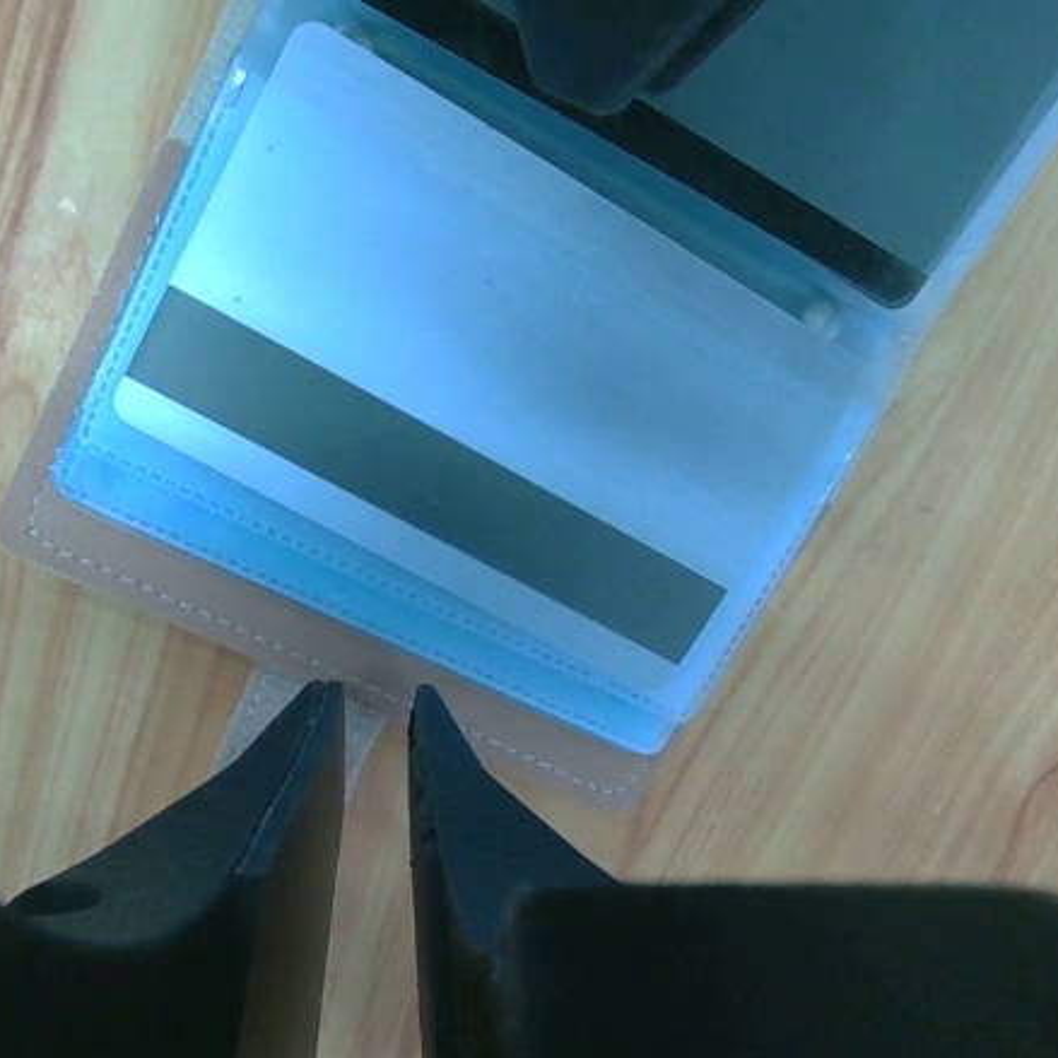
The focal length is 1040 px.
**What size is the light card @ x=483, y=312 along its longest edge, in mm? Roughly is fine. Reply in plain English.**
I'd put the light card @ x=483, y=312 at 85 mm.

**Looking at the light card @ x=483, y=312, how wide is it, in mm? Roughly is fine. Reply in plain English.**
About 53 mm across.

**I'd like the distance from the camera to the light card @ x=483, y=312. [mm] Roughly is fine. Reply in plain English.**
The light card @ x=483, y=312 sits about 130 mm away.

